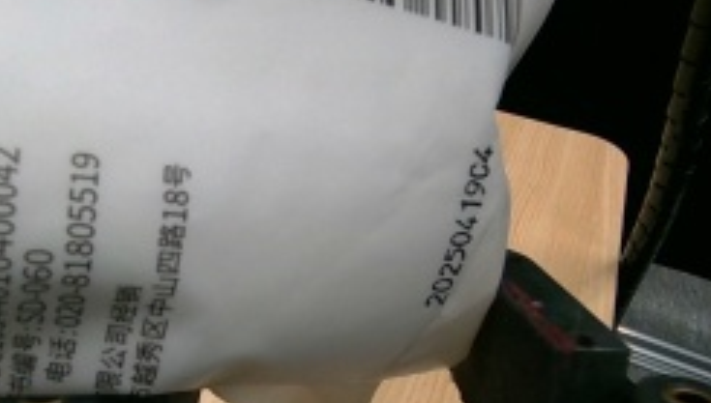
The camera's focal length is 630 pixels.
- camera range to the spot at column 474, row 114: 0.072 m
- the pouch at column 85, row 169 camera distance: 0.056 m
- sensor-to-spot at column 428, row 4 distance: 0.071 m
- the spot at column 190, row 242 camera distance: 0.060 m
- viewer distance to the spot at column 428, row 210: 0.071 m
- camera-to-spot at column 422, row 314 distance: 0.075 m
- depth at the spot at column 97, row 320: 0.060 m
